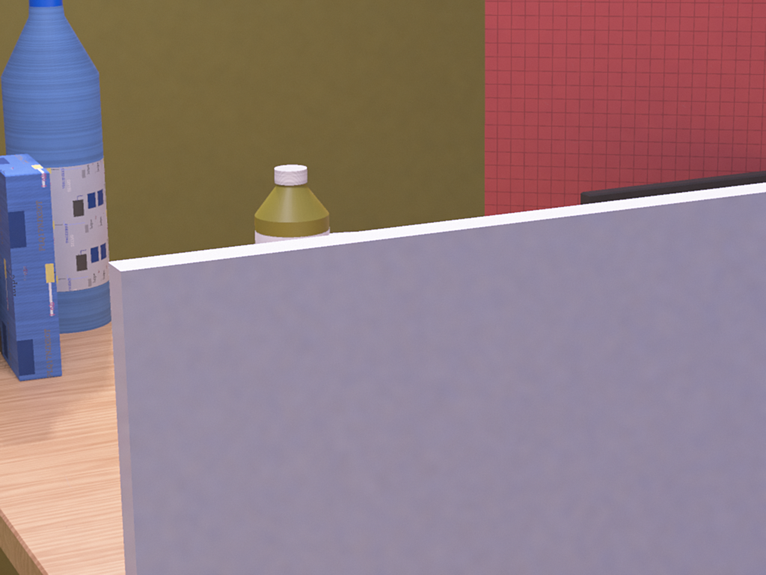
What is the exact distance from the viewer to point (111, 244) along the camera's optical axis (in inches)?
84.22

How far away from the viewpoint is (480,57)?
2299 mm

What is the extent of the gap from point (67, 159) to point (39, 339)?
0.620ft

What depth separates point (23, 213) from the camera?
1.465m

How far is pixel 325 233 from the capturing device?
5.392 ft

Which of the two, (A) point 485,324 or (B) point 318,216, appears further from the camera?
(B) point 318,216

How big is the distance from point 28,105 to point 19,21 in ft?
1.573

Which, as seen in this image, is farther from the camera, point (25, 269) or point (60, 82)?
point (60, 82)

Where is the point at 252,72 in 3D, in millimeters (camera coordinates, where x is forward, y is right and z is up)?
(2168, -159, 261)

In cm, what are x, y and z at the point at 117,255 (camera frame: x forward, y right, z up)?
(214.5, -32.1, 3.8)

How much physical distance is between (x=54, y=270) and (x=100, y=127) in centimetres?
19.4

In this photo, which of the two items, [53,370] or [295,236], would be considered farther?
[295,236]

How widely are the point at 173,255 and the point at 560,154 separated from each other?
3493 mm

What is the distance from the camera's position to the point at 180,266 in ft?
2.815

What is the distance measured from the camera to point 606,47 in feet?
13.860

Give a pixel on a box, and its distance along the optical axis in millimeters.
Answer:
(28,271), 1478 millimeters

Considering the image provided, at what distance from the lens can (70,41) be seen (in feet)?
5.237

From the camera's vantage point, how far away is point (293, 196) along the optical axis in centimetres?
163.1
